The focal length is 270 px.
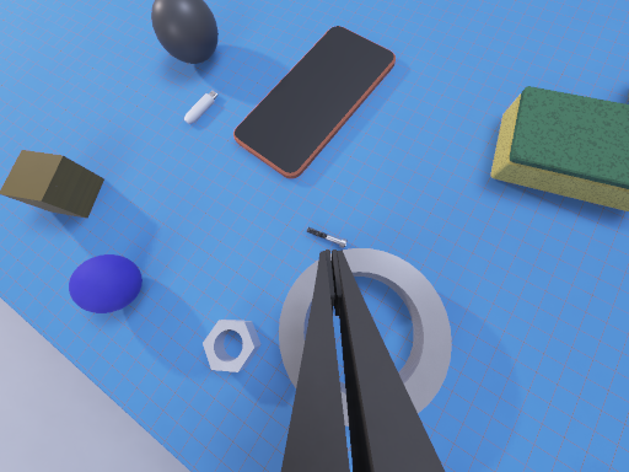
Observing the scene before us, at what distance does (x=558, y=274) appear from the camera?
0.635 feet

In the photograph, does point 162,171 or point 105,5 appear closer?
point 162,171

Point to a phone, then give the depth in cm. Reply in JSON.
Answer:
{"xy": [313, 101], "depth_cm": 24.3}

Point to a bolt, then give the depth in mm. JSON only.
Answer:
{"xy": [327, 237], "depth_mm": 210}

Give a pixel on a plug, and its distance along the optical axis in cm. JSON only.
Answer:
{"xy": [200, 107], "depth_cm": 25.4}

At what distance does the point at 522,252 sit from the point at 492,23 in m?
0.225

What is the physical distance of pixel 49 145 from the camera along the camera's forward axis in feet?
0.873

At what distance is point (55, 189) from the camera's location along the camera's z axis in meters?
0.211

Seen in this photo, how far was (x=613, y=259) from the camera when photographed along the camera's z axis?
0.193 meters

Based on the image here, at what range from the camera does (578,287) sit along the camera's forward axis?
190 mm

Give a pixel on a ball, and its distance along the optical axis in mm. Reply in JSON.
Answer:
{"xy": [105, 283], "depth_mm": 181}

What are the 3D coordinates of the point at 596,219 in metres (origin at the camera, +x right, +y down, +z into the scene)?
(0.211, -0.012, 0.202)

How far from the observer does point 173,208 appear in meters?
0.235

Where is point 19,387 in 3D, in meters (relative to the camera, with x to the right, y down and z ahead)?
(-0.593, 0.304, 0.540)

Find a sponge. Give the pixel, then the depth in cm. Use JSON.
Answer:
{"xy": [565, 146], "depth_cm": 18.6}

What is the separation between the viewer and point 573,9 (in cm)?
25.6

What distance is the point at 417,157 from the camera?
8.98 inches

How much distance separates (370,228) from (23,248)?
30.2 cm

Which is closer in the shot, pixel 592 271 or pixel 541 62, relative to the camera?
pixel 592 271

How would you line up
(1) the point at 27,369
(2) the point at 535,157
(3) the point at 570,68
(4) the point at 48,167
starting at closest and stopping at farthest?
(2) the point at 535,157
(4) the point at 48,167
(3) the point at 570,68
(1) the point at 27,369

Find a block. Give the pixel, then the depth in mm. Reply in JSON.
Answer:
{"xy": [52, 183], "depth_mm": 208}

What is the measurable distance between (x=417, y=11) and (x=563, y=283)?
11.09 inches

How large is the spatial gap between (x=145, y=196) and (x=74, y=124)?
0.122 metres
